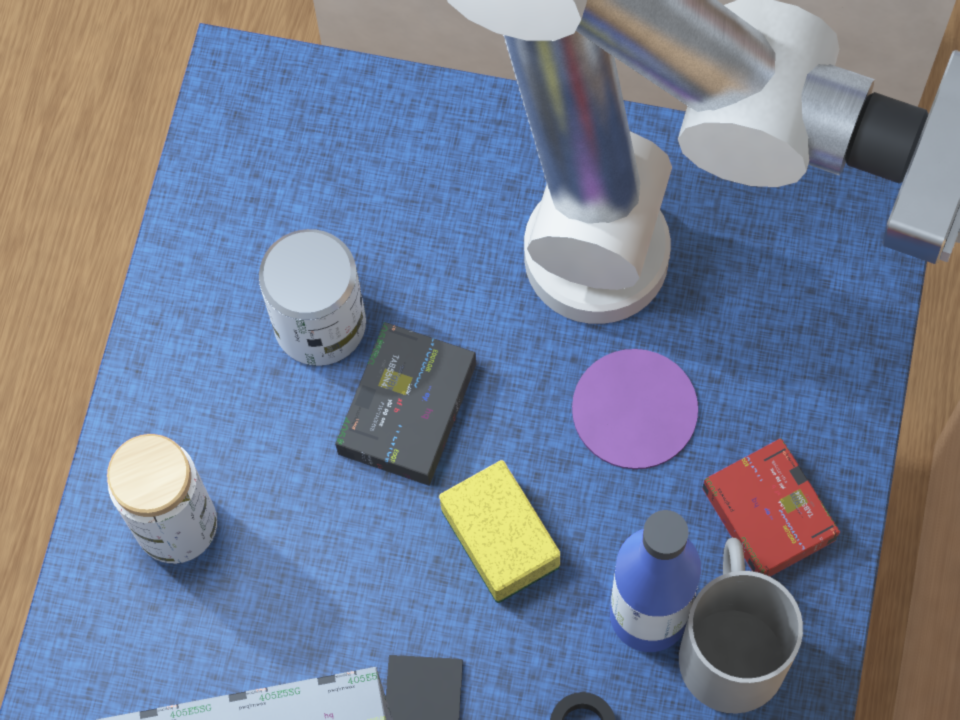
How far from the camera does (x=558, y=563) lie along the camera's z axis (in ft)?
5.553

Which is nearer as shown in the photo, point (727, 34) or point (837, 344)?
point (727, 34)

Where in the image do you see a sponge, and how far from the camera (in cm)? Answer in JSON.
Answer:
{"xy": [500, 531], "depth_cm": 167.8}

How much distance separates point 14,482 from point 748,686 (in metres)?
1.175

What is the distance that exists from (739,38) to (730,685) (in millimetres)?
460

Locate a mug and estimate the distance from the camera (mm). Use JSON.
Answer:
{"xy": [739, 637], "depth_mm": 1684}

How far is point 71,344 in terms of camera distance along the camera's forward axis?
2560mm

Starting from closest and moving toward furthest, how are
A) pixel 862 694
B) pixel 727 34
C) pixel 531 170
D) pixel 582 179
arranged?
pixel 727 34 < pixel 582 179 < pixel 531 170 < pixel 862 694

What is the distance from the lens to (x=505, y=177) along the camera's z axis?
5.984ft

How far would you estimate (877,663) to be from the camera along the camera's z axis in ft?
7.910

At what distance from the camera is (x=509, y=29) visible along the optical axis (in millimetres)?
1374

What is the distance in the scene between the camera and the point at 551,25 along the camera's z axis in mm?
1354

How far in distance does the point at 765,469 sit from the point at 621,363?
0.146 meters

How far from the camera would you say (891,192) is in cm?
181.1

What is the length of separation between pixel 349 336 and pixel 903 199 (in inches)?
18.87

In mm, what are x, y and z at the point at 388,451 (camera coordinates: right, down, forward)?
(-71, 71, 1714)

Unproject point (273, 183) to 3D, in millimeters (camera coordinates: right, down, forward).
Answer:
(-170, -145, 1827)

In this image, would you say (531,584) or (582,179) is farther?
(531,584)

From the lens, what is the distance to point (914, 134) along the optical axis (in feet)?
4.821
